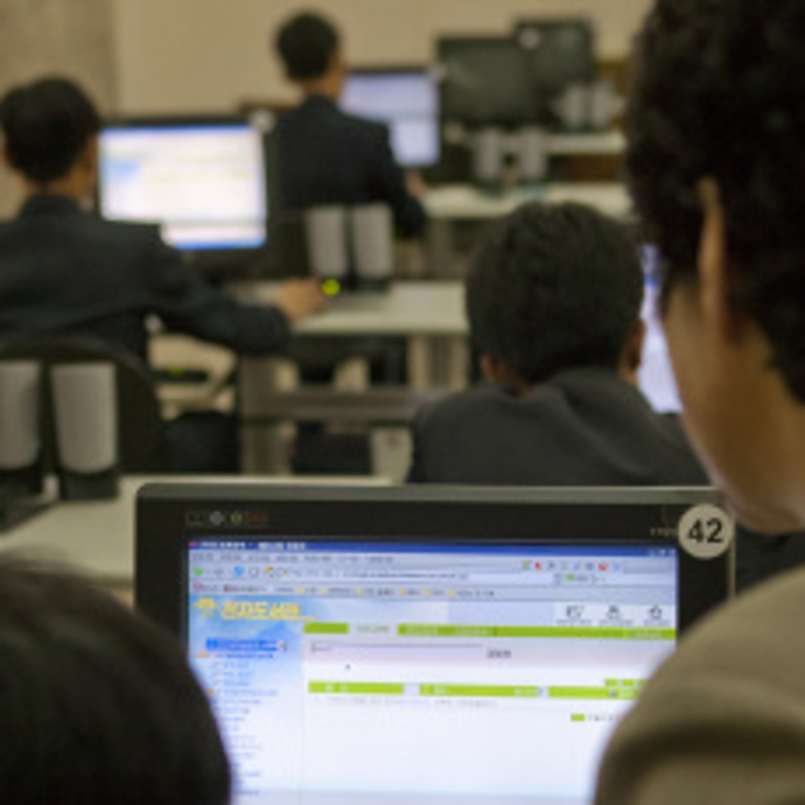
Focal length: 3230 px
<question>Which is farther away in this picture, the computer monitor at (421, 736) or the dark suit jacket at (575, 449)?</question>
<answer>The dark suit jacket</answer>
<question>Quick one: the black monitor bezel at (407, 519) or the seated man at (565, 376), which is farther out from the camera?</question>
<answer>The seated man</answer>
